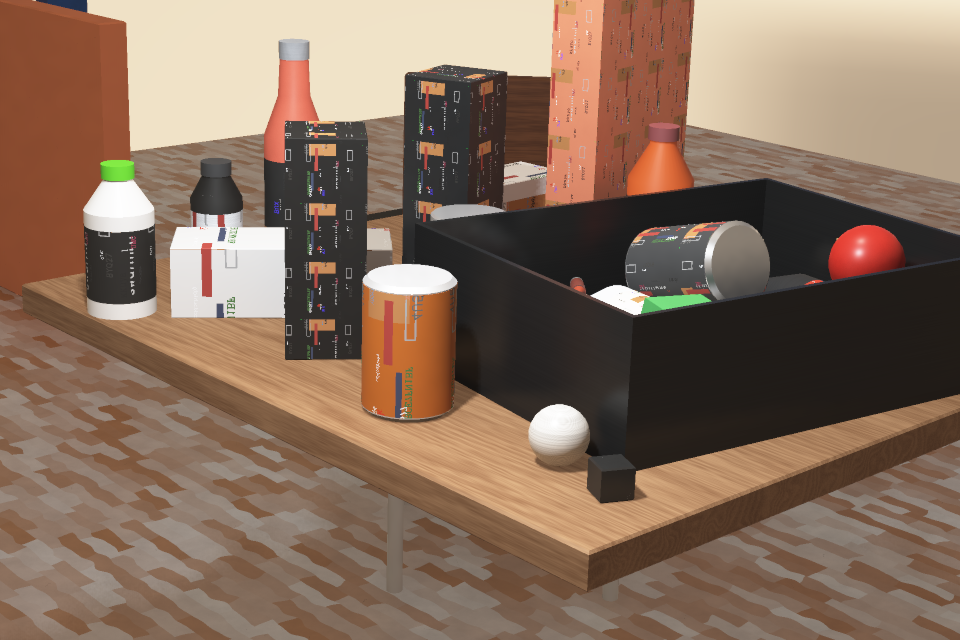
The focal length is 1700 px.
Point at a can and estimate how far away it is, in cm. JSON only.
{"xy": [408, 342], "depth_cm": 130.2}
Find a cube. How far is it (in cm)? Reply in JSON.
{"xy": [611, 478], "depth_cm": 118.4}
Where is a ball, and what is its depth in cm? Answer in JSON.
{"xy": [559, 435], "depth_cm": 122.6}
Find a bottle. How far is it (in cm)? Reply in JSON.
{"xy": [120, 247], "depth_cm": 153.1}
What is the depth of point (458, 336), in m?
1.409
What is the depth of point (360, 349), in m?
1.463
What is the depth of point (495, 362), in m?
1.366
